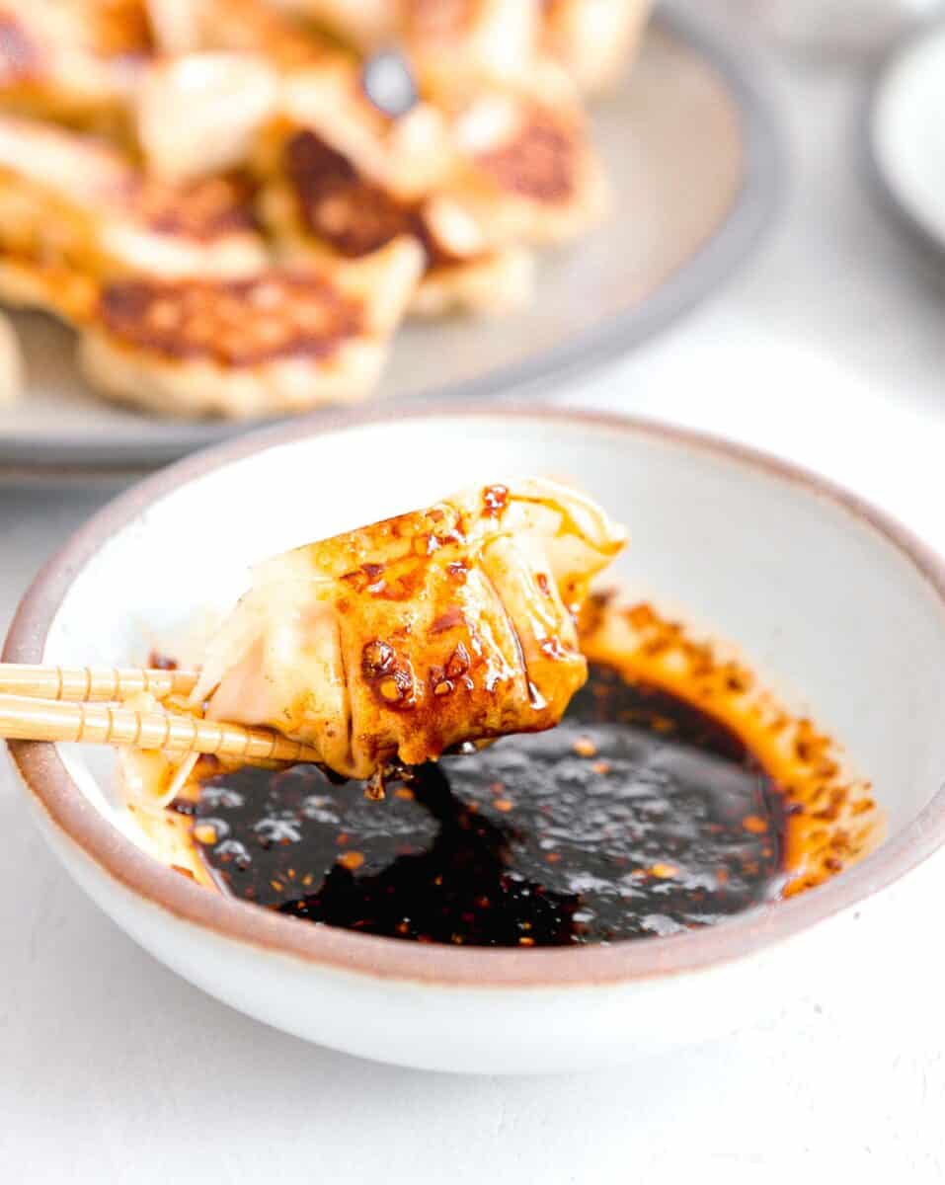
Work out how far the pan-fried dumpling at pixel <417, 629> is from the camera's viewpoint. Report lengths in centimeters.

34.3 cm

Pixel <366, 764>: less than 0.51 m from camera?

Yep

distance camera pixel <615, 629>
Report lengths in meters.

0.413 m

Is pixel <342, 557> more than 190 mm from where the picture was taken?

Yep

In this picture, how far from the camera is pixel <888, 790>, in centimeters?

36.5 cm

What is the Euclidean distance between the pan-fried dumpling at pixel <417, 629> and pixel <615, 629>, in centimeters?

7.7 cm

